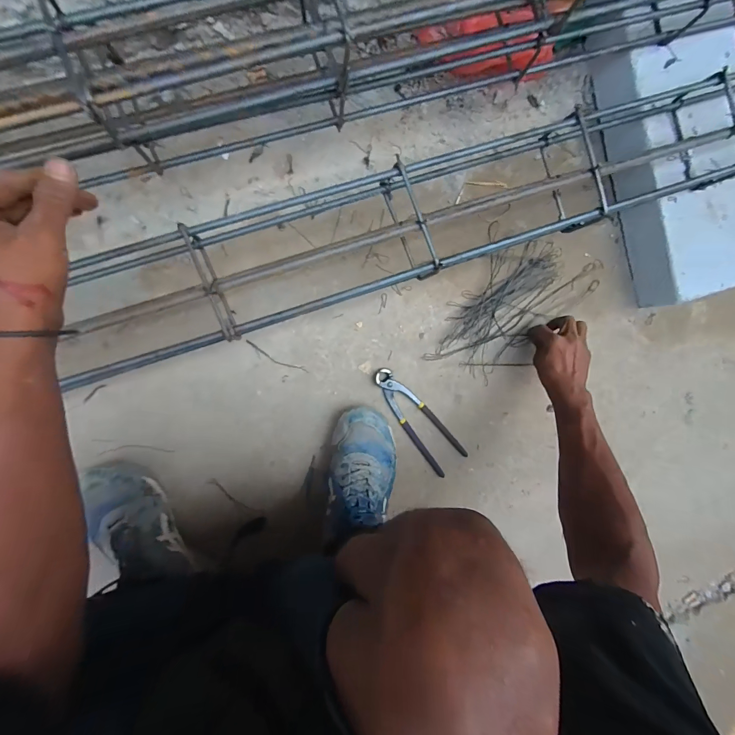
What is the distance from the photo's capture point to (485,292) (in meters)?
0.583

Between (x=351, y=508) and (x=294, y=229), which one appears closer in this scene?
(x=351, y=508)

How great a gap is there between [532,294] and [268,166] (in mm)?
483

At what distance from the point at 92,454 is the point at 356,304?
0.465 m

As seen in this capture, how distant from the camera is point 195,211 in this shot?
532mm

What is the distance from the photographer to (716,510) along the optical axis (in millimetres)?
705

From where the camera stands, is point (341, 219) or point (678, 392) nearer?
point (341, 219)

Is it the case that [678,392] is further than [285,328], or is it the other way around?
[678,392]

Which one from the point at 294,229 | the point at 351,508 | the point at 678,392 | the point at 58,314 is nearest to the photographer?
the point at 58,314

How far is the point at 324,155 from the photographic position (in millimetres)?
549

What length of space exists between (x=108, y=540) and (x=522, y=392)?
67.9cm

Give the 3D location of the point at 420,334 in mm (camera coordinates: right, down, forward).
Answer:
(90, -56, 589)

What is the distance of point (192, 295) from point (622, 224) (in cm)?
70.8

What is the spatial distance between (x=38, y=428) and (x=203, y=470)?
322 mm

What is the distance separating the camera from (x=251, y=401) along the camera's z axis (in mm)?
558

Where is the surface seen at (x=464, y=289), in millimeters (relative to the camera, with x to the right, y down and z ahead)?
(166, -132, 589)

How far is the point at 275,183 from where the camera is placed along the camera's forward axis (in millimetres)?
547

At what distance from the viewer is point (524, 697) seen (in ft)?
0.498

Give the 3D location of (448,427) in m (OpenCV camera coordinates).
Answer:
(0.143, 0.106, 0.611)

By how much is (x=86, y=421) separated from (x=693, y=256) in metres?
0.988

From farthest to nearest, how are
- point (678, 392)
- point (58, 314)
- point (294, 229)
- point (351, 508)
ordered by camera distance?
point (678, 392) > point (294, 229) > point (351, 508) > point (58, 314)

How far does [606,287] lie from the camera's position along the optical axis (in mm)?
620

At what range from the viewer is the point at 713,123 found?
1.750 feet
